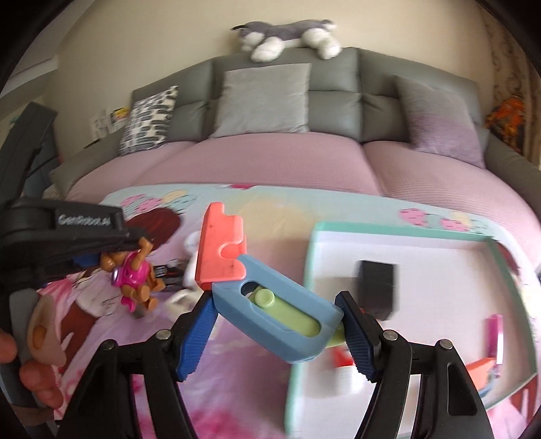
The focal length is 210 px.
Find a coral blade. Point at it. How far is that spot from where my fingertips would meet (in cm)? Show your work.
Where the fingertips would meet: pixel (275, 295), depth ≈ 12.9 cm
Coral blade: pixel (221, 250), depth ≈ 12.1 cm
Forward = object depth − fingertip depth = 12.1 − 12.9 = -0.8 cm
Right of the fingertips ≈ -3.2 cm
Down from the fingertips ≈ -3.0 cm
Total distance = √(forward² + right² + down²) = √((-0.8)² + (-3.2)² + (-3.0)²) = 4.5 cm
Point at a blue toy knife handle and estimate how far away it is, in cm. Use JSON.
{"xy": [281, 314], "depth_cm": 9.7}
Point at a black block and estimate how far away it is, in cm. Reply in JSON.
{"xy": [377, 287], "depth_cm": 16.8}
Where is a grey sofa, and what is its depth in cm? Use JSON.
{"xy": [335, 101], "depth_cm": 73.9}
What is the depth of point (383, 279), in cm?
17.2
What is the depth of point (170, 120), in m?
0.898
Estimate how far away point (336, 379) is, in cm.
13.5
